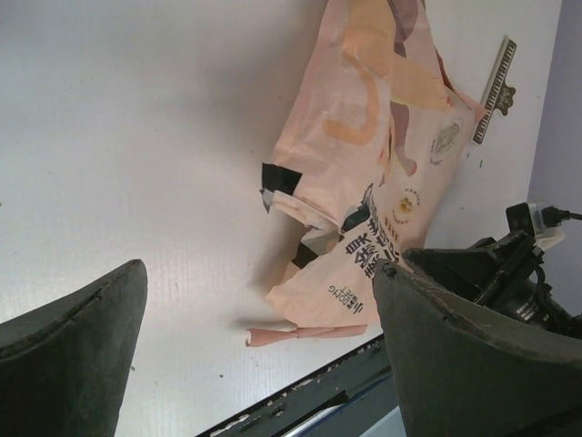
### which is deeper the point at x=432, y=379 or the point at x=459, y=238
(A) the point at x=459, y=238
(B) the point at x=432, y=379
A

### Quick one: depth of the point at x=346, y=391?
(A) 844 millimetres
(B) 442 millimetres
B

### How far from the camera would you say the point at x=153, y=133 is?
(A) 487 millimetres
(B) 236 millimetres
B

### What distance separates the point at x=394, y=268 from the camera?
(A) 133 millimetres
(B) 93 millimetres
A

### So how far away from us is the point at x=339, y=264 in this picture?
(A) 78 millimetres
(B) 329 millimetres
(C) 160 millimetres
B

